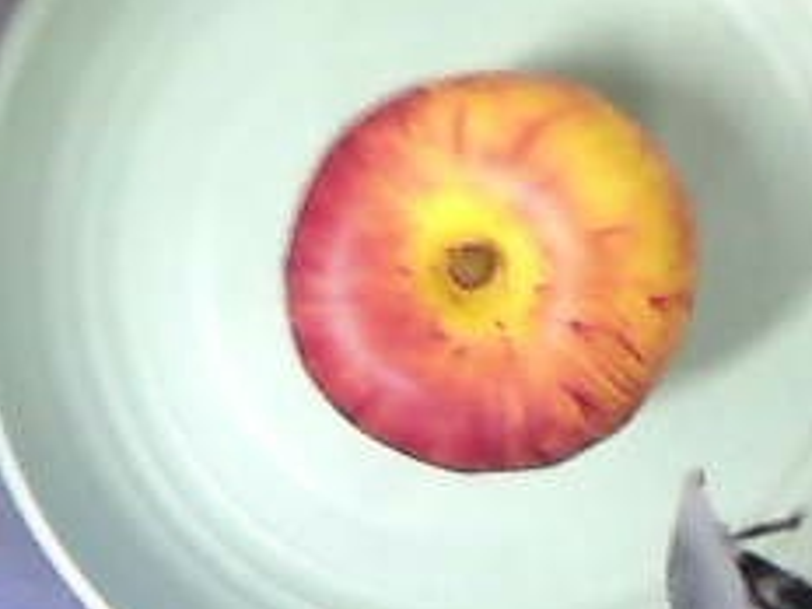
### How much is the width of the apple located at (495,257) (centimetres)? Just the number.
6.8

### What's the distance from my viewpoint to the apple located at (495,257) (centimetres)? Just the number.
26.2

